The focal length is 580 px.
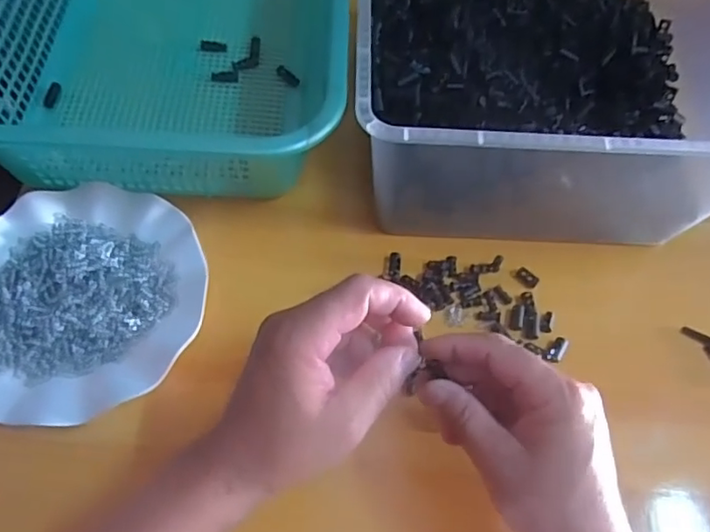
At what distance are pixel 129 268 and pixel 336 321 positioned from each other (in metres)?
0.203

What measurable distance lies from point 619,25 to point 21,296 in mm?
515

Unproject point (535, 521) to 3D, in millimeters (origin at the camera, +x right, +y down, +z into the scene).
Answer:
(91, 128, 297)

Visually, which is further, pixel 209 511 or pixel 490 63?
pixel 490 63

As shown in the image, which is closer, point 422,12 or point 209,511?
point 209,511

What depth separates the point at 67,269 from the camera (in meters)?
0.410

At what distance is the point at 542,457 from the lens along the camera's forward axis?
298mm

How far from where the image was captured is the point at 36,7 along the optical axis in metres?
0.521

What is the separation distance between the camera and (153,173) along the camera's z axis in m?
0.442

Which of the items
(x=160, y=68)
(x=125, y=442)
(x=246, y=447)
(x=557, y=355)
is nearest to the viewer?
(x=246, y=447)

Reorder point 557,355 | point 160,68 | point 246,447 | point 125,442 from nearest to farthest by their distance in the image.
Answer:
1. point 246,447
2. point 125,442
3. point 557,355
4. point 160,68

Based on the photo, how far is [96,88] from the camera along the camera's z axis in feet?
1.701

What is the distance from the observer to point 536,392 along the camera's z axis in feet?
0.996

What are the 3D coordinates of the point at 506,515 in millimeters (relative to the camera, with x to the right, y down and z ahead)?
(78, 129, 304)

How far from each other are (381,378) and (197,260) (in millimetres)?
189

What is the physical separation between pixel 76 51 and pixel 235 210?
0.734ft

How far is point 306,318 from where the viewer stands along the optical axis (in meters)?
0.291

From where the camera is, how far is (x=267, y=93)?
53.7cm

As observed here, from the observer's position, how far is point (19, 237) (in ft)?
1.426

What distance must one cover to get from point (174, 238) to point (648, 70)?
40.1cm

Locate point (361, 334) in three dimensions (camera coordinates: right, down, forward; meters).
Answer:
(0.004, 0.040, 0.341)

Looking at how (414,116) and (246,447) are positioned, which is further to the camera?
(414,116)

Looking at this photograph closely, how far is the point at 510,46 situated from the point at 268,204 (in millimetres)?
238
